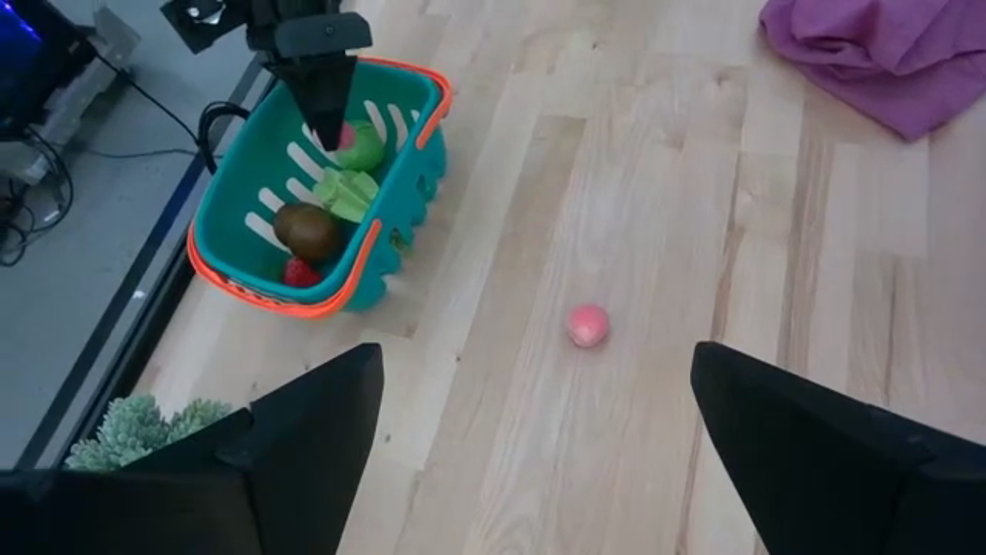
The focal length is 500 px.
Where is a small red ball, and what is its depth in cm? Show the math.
Position in the image: (587, 316)
Edge pixels: (587, 304), (587, 347)
Span in pixels = 347 - 304 = 43 px
Real span: about 3.3 cm
Depth = focal length * real span / span in pixels = 500 * 3.3 / 43 = 38.4 cm
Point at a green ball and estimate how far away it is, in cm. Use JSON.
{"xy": [361, 156], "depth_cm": 47.7}
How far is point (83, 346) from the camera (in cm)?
155.7
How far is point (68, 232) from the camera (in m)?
1.75
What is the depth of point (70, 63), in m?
1.79
